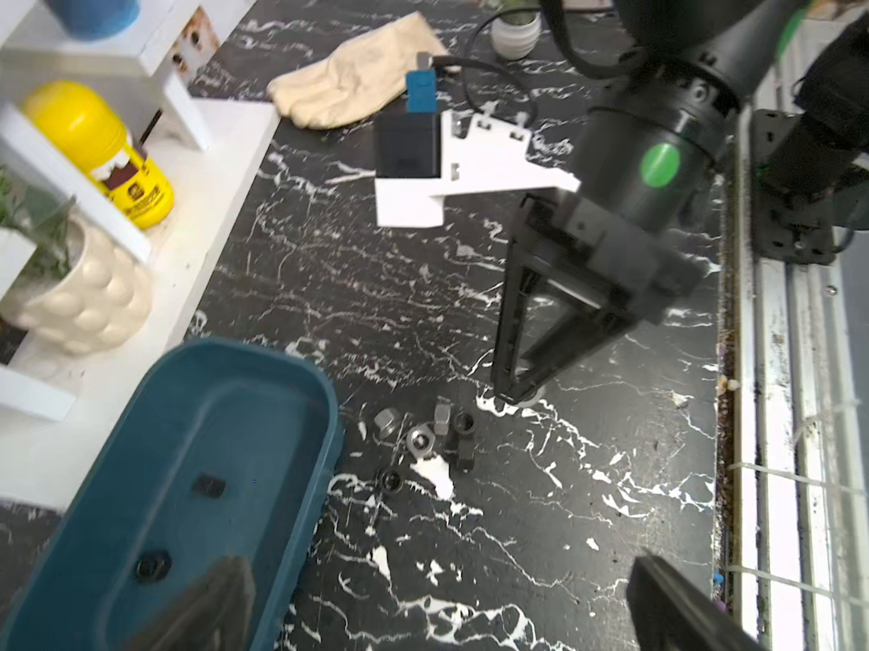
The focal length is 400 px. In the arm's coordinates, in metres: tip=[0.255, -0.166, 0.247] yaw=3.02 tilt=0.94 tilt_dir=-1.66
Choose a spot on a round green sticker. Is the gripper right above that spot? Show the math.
Round green sticker: pixel (660, 160)
Spot straight below the gripper: (459, 569)
Offset right in the image ≈ 0.092 m
Offset up in the image ≈ 0.144 m
Image right, in the arm's axes = (cos(yaw), sin(yaw)) = (cos(3.02), sin(3.02)) = (-0.993, 0.121)
Image up, in the arm's axes = (-sin(yaw), cos(yaw)) = (-0.121, -0.993)
Move = offset right * image right + offset up * image up = 0.092 * (-0.993, 0.121) + 0.144 * (-0.121, -0.993) = (-0.109, -0.132) m
Target = tip + move = (0.255, -0.166) + (-0.109, -0.132) = (0.146, -0.298) m
Distance to move = sqrt((-0.109)^2 + (-0.132)^2) = 0.171 m
Lined up (within 0.02 m)? 0.171 >= 0.02, so no
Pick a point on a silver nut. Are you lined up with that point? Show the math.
Silver nut: pixel (389, 417)
Spot straight below the gripper: (459, 569)
Offset right in the image ≈ -0.055 m
Offset up in the image ≈ 0.105 m
Image right, in the arm's axes = (cos(yaw), sin(yaw)) = (cos(3.02), sin(3.02)) = (-0.993, 0.121)
Image up, in the arm's axes = (-sin(yaw), cos(yaw)) = (-0.121, -0.993)
Move = offset right * image right + offset up * image up = -0.055 * (-0.993, 0.121) + 0.105 * (-0.121, -0.993) = (0.042, -0.111) m
Target = tip + move = (0.255, -0.166) + (0.042, -0.111) = (0.297, -0.277) m
Distance to move = sqrt(0.042^2 + (-0.111)^2) = 0.119 m
Lined up (within 0.02 m)? 0.119 >= 0.02, so no
